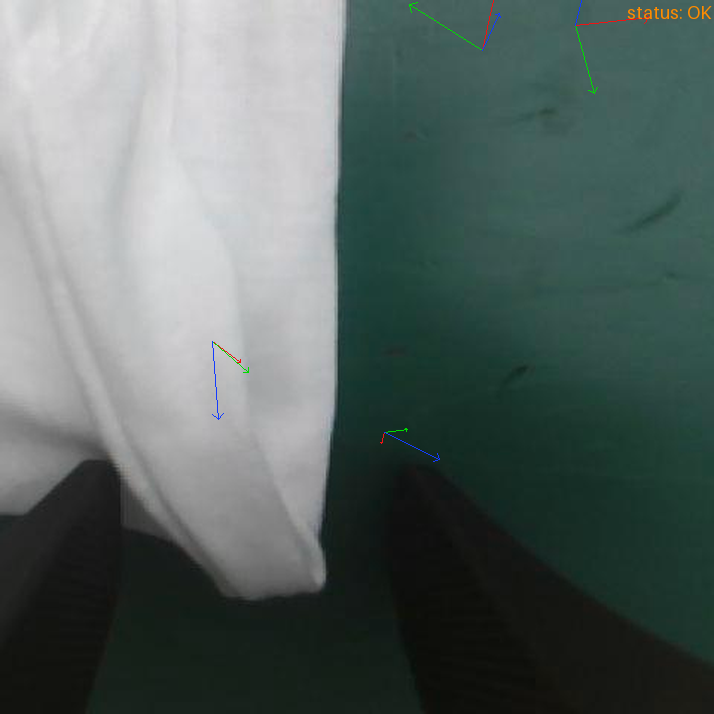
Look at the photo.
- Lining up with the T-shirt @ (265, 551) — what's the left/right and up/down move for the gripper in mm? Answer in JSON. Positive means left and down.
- {"left_mm": -1, "down_mm": 2}
